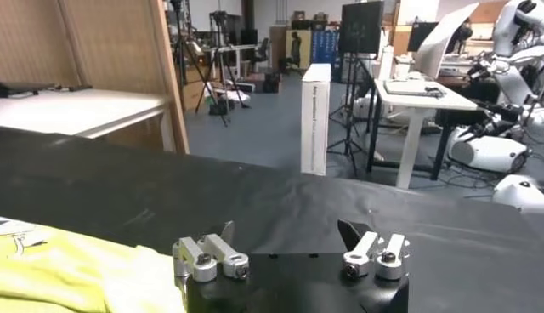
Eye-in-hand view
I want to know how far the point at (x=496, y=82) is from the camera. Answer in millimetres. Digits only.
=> 2125
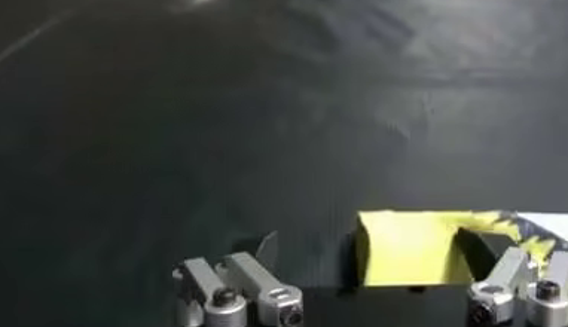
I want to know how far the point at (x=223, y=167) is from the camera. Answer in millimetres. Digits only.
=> 282
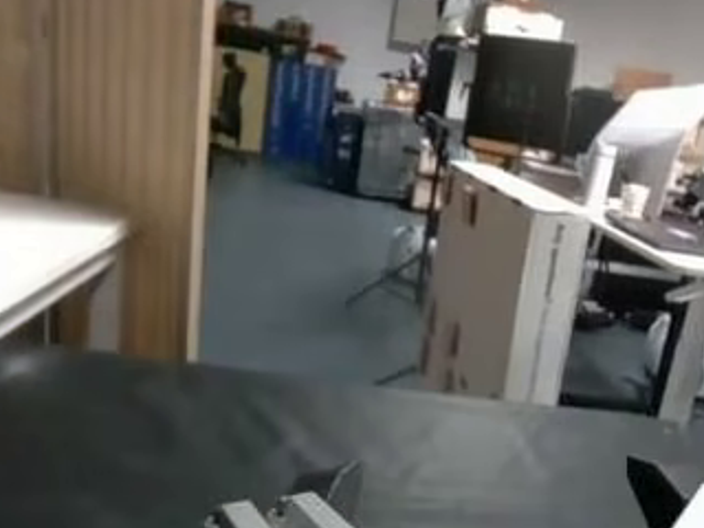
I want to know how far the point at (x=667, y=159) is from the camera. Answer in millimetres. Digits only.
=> 2315
